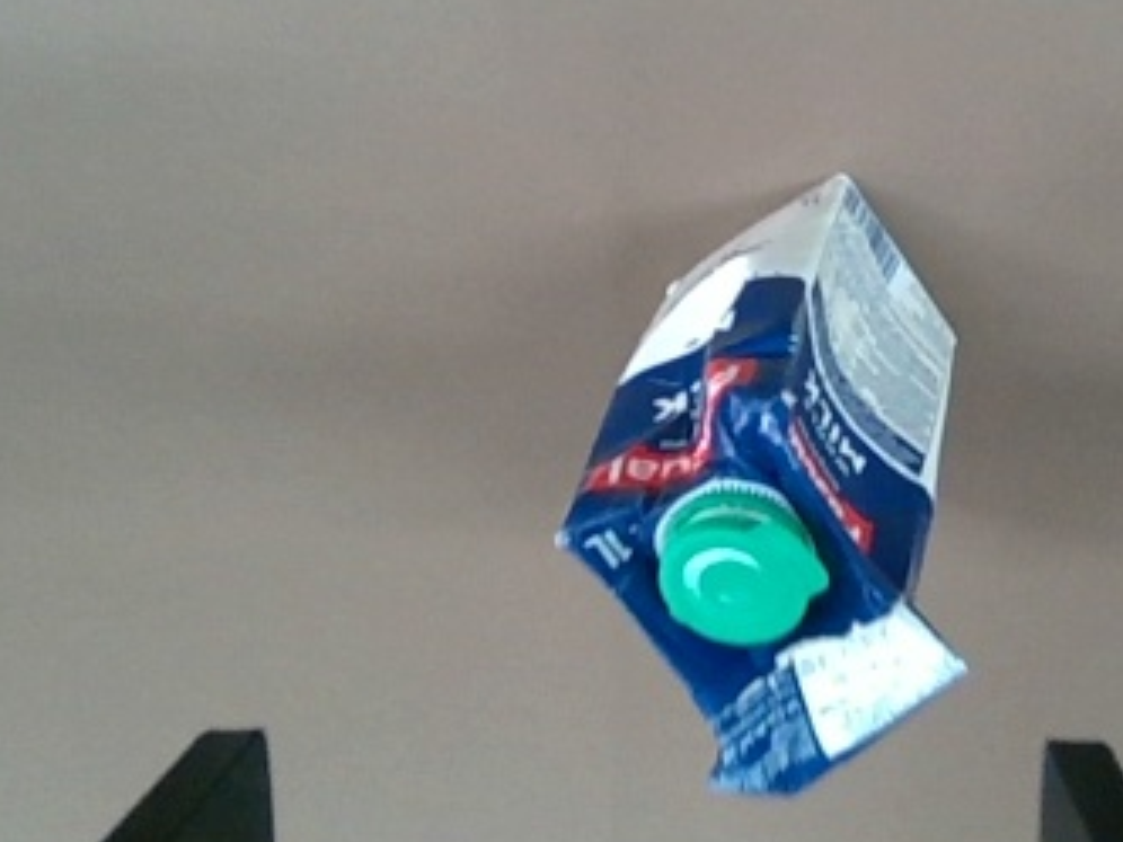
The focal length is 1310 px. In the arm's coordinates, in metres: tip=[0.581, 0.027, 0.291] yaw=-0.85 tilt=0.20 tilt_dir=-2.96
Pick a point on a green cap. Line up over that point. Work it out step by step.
Green cap: at (742, 569)
Spot straight below the gripper: (756, 422)
Error right in the picture ≈ -0.002 m
Error up in the picture ≈ -0.026 m
Picture right, in the arm's axes = (cos(yaw), sin(yaw)) = (cos(-0.85), sin(-0.85)) = (0.660, -0.751)
Picture up, in the arm's axes = (-sin(yaw), cos(yaw)) = (0.751, 0.660)
Move = error right × picture right + error up × picture up = -0.002 × (0.660, -0.751) + (-0.026) × (0.751, 0.660) = (-0.021, -0.016) m
New position = tip + move = (0.581, 0.027) + (-0.021, -0.016) = (0.560, 0.011) m
Length of the move = √((-0.021)² + (-0.016)²) = 0.026 m
Lined up before the move (within 0.02 m)? 0.026 ≥ 0.02, so no
